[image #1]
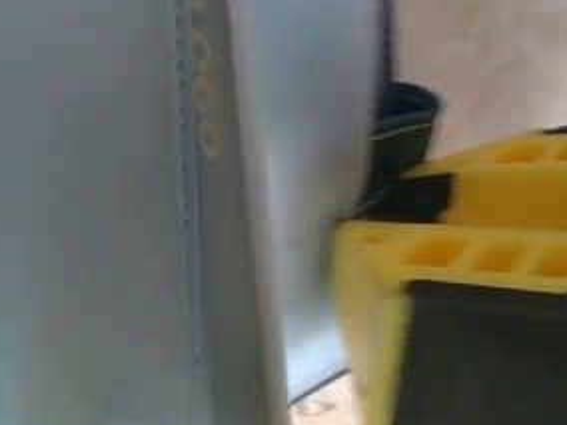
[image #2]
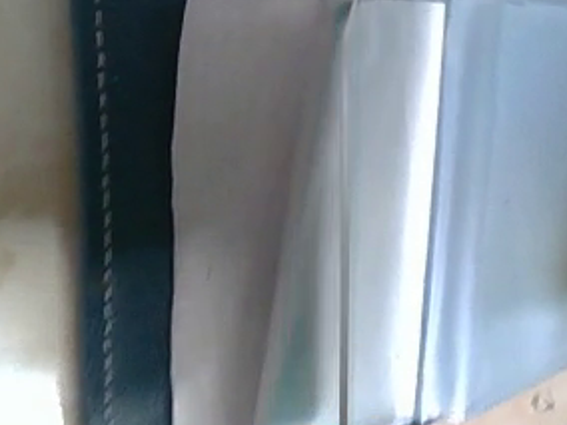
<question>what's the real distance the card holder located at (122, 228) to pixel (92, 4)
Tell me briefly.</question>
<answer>Estimated: 3.5 cm.</answer>
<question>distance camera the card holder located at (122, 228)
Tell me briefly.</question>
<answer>12.7 cm, roughly.</answer>
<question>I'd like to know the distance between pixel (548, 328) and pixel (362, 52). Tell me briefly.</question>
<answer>9.6 cm</answer>
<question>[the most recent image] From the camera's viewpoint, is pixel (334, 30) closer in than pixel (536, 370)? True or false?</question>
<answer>true</answer>
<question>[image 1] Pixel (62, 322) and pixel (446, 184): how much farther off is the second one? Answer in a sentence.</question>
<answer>That's about 5.9 cm.</answer>
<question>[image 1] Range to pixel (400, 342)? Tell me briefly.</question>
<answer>Estimated at 12.4 cm.</answer>
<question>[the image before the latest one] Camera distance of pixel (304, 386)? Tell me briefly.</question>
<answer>Looks like 16.2 cm.</answer>
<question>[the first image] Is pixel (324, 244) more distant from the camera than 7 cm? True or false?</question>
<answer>true</answer>
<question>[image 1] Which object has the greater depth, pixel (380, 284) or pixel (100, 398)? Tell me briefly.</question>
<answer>pixel (380, 284)</answer>
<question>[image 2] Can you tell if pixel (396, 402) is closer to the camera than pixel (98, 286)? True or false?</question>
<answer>false</answer>
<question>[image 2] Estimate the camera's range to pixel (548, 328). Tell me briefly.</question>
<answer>Somewhere near 19.5 cm.</answer>
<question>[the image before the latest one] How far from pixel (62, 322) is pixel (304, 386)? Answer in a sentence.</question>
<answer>It comes to 7.0 cm.</answer>
